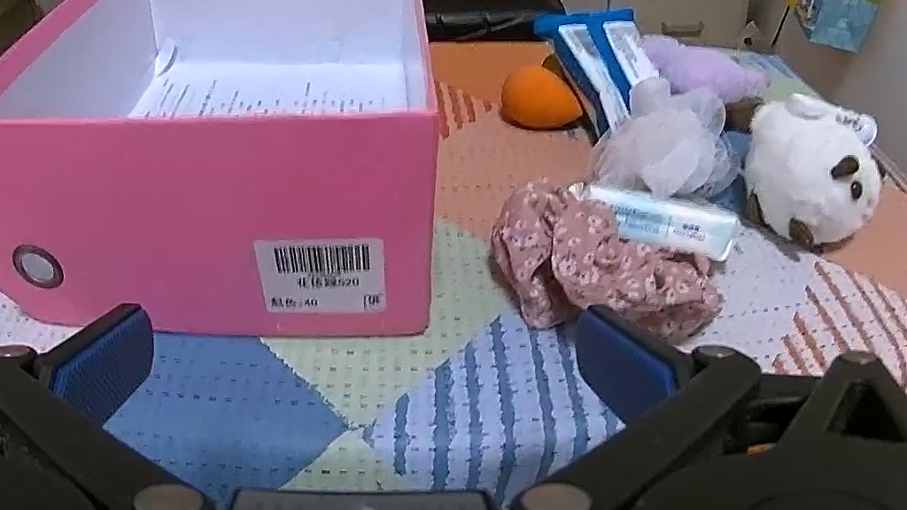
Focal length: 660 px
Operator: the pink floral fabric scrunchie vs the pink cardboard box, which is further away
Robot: The pink floral fabric scrunchie.
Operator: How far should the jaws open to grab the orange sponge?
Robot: 51 millimeters.
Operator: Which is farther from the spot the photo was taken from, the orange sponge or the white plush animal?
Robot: The orange sponge.
